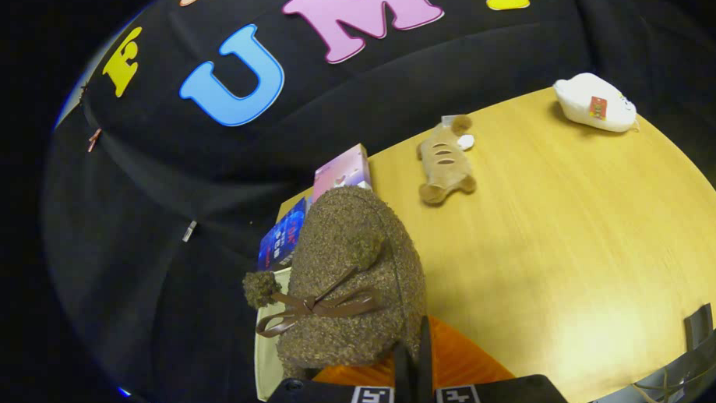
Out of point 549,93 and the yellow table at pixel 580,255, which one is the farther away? Point 549,93
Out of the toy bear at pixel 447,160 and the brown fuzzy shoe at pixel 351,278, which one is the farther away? The toy bear
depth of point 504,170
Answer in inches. About 18.1 in
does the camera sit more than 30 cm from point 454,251 Yes
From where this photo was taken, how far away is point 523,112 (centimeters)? About 53.5 cm
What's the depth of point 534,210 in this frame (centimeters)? About 36.3 cm
